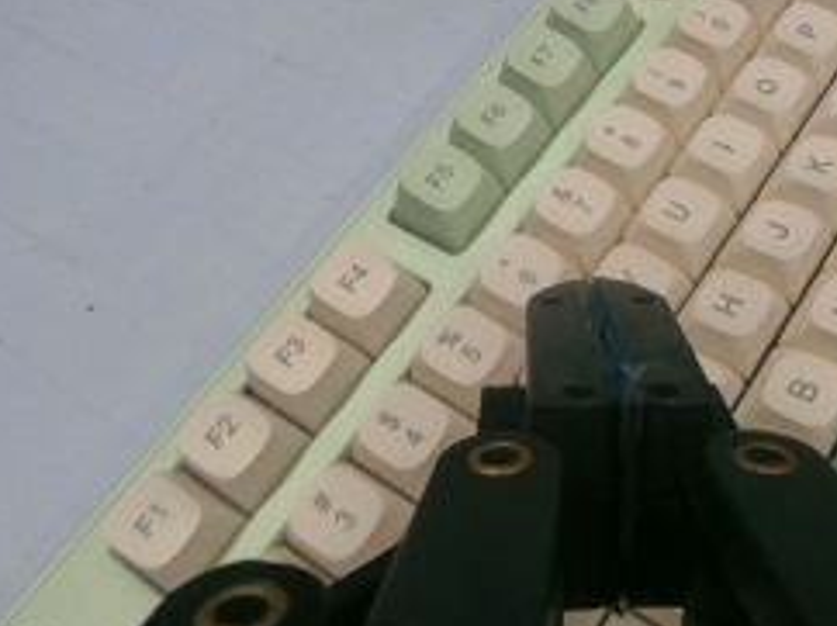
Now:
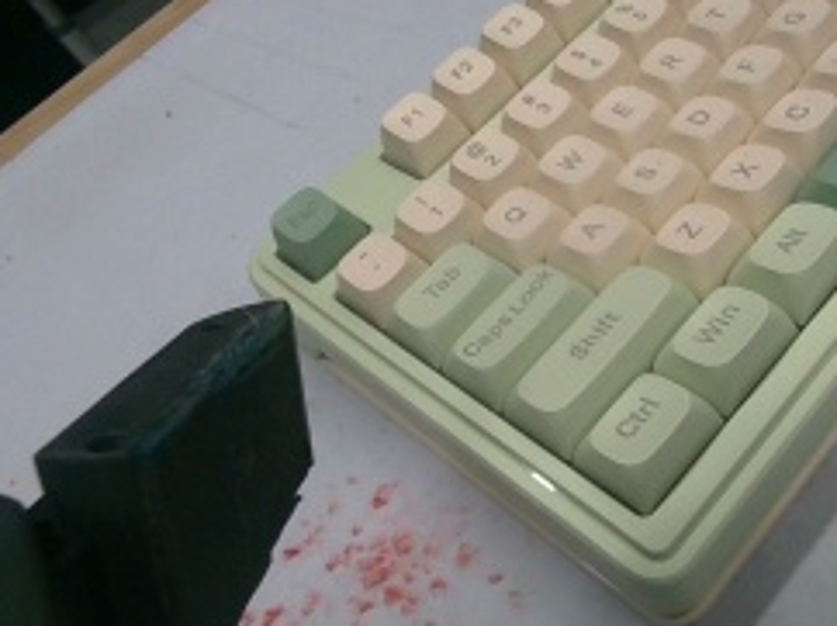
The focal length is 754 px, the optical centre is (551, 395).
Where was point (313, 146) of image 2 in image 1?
[28, 388]
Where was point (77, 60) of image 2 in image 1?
out of view
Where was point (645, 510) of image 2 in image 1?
out of view
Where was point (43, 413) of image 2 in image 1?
out of view
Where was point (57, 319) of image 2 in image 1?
out of view
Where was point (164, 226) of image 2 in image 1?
out of view
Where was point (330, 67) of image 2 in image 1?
[49, 240]
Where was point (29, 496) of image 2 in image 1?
out of view
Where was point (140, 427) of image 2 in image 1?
on the gripper
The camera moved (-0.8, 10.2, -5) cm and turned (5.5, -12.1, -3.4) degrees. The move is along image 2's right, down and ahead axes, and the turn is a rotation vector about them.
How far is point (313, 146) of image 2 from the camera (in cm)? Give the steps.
In image 1: (28, 388)
Lens distortion: small
With the camera's turn undone = (28, 388) rotated by (-5.5, 12.1, 3.4) degrees = (235, 434)
Disparity in y = 434 - 146 = 288 px
Pixels from centre = 434 - 395 = 39 px
Depth = (focal length × move down - pixels from centre × move ahead) / disparity = (754 × 10.2 - 39 × (-5)) / 288 = (7690.8 - (-195)) / 288 = 7885.8 / 288 = 27.4 cm
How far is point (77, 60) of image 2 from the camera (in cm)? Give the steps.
In image 1: out of view, so can't triangulate
Depth by eye ≈ 139.1 cm
